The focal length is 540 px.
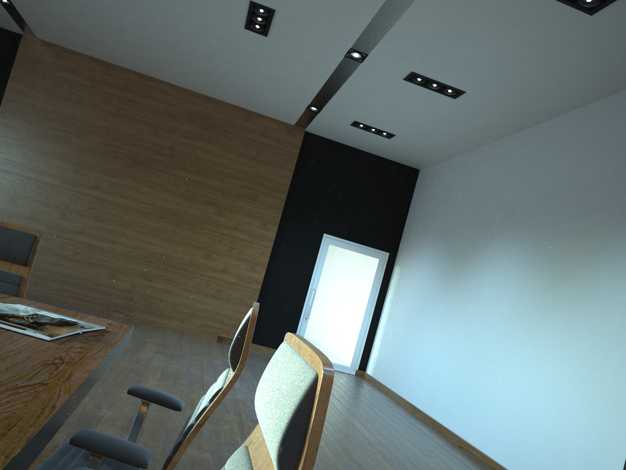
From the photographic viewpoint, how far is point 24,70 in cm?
802

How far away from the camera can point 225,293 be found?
8.65 metres

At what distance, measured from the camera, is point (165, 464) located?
1.57 m

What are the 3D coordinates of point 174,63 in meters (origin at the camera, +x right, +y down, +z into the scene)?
(-1.92, -2.72, 7.50)

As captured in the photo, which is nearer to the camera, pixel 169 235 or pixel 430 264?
pixel 430 264

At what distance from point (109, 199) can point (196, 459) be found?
5857mm

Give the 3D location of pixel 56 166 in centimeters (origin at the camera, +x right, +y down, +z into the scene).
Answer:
(-384, -140, 811)

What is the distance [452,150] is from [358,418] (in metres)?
4.20

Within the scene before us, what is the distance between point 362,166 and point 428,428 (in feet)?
15.0

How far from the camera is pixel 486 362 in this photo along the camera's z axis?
5833 millimetres

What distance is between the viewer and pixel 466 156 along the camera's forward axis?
25.4 feet

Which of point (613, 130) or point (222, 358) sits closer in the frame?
point (613, 130)

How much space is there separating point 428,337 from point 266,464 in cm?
659

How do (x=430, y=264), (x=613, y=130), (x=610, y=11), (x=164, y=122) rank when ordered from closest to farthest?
(x=610, y=11), (x=613, y=130), (x=430, y=264), (x=164, y=122)

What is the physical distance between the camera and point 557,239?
524cm

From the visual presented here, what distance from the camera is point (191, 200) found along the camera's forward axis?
853 cm

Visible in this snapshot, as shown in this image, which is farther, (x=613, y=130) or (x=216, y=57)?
(x=216, y=57)

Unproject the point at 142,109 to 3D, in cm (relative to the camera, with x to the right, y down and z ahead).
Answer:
(-264, -233, 837)

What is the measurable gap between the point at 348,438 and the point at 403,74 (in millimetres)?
3804

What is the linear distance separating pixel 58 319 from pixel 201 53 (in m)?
5.51

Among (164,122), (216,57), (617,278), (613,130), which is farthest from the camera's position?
(164,122)

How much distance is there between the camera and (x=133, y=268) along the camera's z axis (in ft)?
27.4

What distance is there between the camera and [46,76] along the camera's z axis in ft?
26.5
